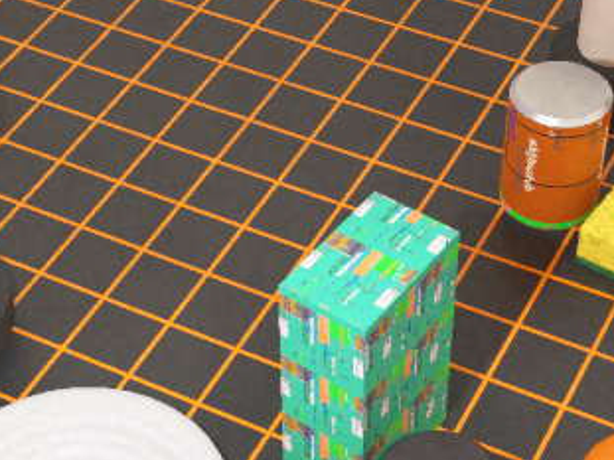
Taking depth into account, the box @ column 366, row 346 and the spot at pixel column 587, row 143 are 31.9 cm apart.
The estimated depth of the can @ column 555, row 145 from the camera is 120.8 cm.
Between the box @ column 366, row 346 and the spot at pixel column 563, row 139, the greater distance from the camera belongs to the spot at pixel column 563, row 139.
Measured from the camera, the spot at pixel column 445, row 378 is 110.7 cm away.
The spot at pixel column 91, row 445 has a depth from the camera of 111.8 cm.
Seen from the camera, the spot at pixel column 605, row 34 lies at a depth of 133.6 cm.
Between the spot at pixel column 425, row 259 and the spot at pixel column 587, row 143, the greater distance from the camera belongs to the spot at pixel column 587, row 143.
